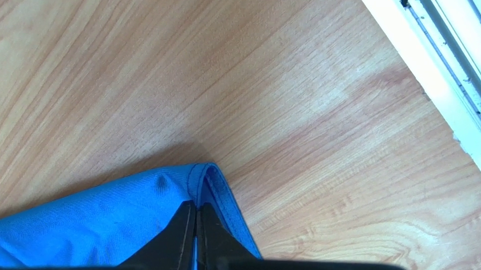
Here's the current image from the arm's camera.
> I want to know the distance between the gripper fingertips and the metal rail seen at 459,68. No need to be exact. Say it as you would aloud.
one hundred twenty-one millimetres
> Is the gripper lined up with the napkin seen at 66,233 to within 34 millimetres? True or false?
false
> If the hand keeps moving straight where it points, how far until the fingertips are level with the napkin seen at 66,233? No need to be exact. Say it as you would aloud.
nine millimetres
